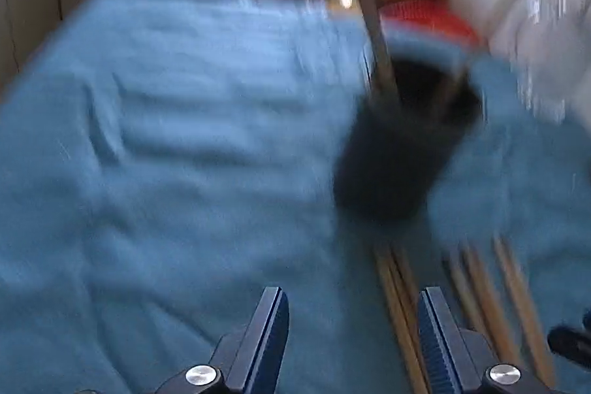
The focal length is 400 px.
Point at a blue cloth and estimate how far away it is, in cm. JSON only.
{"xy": [147, 179], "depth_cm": 25.6}
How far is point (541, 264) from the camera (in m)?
0.31
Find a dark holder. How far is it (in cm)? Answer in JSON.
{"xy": [398, 149], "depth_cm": 23.8}
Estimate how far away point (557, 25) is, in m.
0.44
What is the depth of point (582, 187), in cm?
40.4
